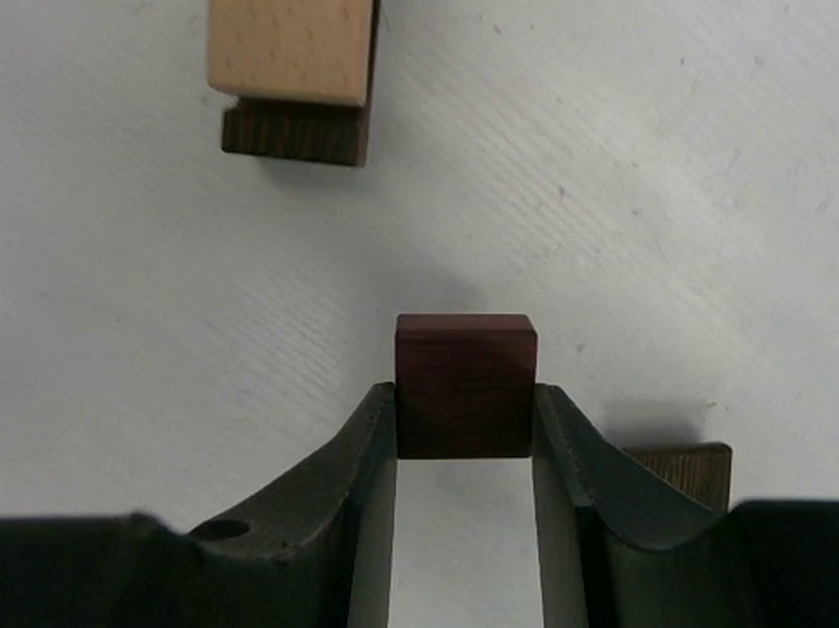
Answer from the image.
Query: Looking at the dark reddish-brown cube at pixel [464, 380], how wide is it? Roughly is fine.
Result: The dark reddish-brown cube at pixel [464, 380]: about 3cm.
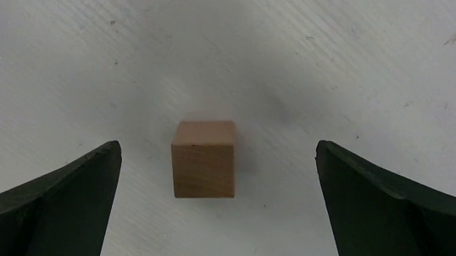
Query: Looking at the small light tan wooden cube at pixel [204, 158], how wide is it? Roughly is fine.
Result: The small light tan wooden cube at pixel [204, 158]: about 3cm.
